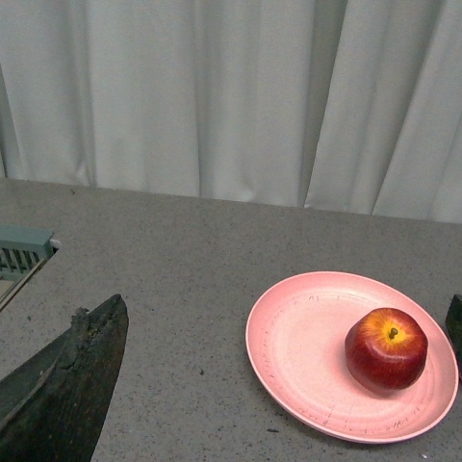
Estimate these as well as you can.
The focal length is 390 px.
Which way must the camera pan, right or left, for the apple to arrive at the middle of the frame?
right

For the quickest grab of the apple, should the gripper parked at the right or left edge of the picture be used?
right

